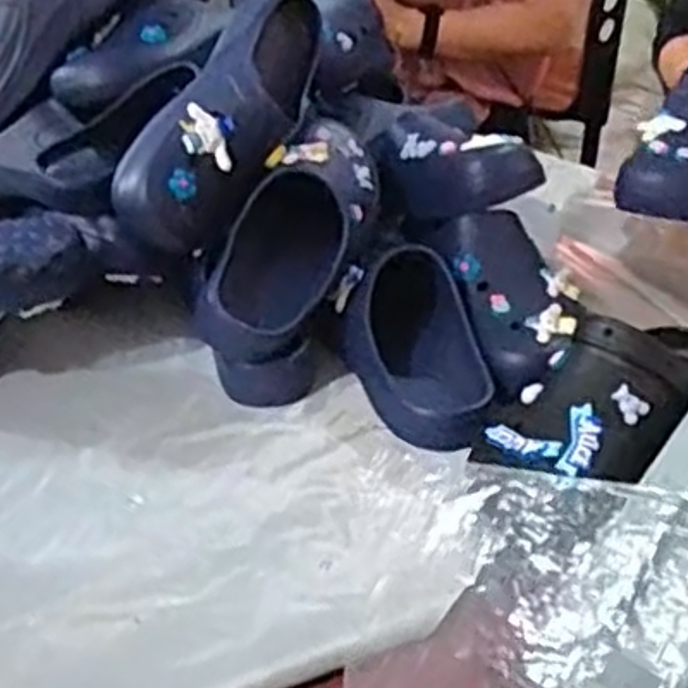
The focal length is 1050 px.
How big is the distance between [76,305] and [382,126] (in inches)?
14.86

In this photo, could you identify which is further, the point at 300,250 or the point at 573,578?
the point at 300,250

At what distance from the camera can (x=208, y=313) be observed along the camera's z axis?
0.88 m

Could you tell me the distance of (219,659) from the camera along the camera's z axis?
2.169 ft

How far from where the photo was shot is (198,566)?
730 mm

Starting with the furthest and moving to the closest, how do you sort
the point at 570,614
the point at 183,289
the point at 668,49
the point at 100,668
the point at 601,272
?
1. the point at 668,49
2. the point at 601,272
3. the point at 183,289
4. the point at 100,668
5. the point at 570,614

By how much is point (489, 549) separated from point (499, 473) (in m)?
0.07

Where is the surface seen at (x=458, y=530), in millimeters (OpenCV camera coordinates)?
(66, 108, 615)

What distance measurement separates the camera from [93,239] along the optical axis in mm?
927

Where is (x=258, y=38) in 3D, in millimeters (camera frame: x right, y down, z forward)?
(-78, -279, 955)

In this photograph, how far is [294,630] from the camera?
676mm

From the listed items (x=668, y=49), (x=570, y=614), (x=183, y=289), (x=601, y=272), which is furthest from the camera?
(x=668, y=49)

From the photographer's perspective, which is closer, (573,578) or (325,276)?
(573,578)

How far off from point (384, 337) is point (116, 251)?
0.26 meters

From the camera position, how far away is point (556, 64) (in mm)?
1778

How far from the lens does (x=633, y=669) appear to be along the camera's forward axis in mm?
553

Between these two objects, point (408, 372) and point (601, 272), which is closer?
point (408, 372)

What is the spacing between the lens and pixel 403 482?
2.675 ft

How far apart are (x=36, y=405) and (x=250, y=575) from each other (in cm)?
29.6

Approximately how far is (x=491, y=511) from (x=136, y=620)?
247 millimetres

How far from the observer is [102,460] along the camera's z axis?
83.9 cm

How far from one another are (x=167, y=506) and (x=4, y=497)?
131mm

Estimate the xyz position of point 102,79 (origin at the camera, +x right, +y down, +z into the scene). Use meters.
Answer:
(-0.255, -0.279, 1.100)
